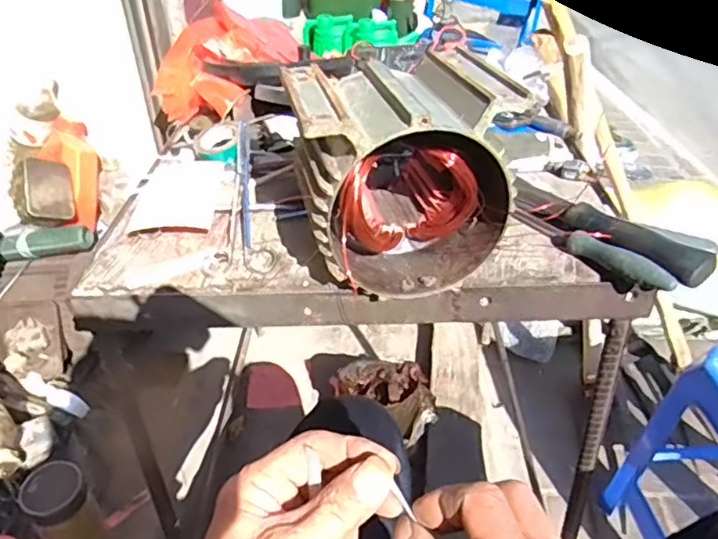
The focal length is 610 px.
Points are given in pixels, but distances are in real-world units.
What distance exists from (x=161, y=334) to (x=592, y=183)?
0.805 metres

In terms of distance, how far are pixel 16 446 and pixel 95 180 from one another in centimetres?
45.9

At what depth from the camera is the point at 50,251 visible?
101.1cm

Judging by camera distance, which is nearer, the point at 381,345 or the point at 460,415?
the point at 460,415

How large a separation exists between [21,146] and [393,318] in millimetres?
809

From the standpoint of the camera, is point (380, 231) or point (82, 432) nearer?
point (380, 231)

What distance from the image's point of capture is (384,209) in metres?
0.572

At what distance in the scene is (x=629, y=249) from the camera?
0.521m

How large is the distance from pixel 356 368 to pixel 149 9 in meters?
0.678

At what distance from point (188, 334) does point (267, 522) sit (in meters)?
0.873

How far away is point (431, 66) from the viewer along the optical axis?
21.98 inches

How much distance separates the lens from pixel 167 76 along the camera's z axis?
875mm

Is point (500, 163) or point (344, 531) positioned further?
point (500, 163)

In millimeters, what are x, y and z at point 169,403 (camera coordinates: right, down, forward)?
(-315, 223, 1006)

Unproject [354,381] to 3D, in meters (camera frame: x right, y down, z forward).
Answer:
(-0.008, 0.200, 1.086)

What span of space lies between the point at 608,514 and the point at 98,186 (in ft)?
3.812

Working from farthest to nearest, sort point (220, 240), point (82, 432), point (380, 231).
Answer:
1. point (82, 432)
2. point (220, 240)
3. point (380, 231)

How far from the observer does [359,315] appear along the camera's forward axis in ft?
1.824

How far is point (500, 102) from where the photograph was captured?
44.5 cm

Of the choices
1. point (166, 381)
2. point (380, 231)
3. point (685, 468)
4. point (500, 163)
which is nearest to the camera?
point (500, 163)

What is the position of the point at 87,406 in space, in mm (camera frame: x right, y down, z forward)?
(-432, 219, 963)

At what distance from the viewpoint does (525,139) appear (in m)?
0.705

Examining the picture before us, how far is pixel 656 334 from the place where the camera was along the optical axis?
164.1 cm
